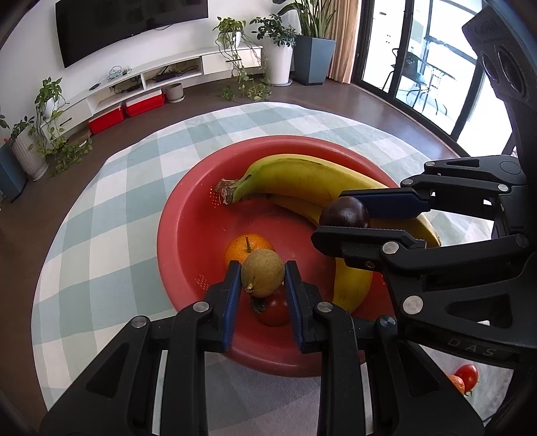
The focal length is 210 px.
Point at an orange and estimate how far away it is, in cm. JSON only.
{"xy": [240, 246], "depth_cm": 14.8}
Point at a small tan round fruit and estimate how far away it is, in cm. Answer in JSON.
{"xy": [262, 272], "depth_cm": 10.7}
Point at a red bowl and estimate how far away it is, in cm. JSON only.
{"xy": [188, 214], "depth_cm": 14.3}
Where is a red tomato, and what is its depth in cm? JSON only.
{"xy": [274, 310], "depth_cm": 12.3}
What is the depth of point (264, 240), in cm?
15.5
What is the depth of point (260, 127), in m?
0.309
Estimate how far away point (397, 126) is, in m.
1.398
